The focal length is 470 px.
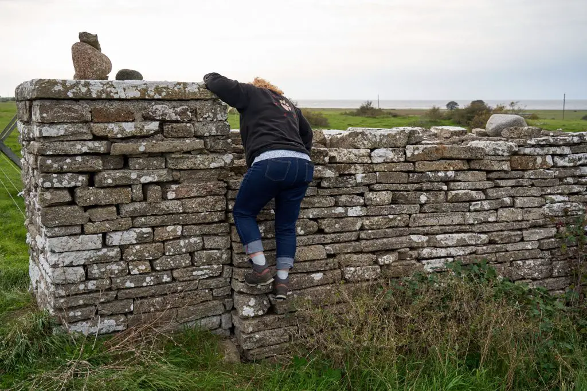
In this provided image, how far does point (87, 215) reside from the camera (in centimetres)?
435

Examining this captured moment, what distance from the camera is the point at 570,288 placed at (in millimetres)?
6223

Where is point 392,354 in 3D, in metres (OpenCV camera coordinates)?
(0.91, 1.47, 4.36)

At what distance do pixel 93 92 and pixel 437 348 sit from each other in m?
3.91

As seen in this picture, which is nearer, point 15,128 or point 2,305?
point 2,305

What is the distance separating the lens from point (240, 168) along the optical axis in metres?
4.97

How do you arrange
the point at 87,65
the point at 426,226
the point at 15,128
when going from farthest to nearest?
1. the point at 15,128
2. the point at 426,226
3. the point at 87,65

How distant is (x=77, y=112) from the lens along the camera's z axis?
420cm

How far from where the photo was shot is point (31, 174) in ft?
16.7

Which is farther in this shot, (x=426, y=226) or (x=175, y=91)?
(x=426, y=226)

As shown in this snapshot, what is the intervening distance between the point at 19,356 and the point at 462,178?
5.00m

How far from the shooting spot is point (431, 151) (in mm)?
5547

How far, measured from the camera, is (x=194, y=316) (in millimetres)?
4875

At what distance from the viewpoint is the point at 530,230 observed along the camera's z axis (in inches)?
240

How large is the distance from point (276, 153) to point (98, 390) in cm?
244

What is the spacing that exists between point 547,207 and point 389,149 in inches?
96.1

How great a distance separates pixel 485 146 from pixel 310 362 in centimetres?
336

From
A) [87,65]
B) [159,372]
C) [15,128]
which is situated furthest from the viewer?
[15,128]

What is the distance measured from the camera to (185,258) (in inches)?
187

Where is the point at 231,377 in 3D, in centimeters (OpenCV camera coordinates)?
(-56, 164, 424)

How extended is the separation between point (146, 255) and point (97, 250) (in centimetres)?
44

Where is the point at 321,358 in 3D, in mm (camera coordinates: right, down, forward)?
(280, 1609, 4664)
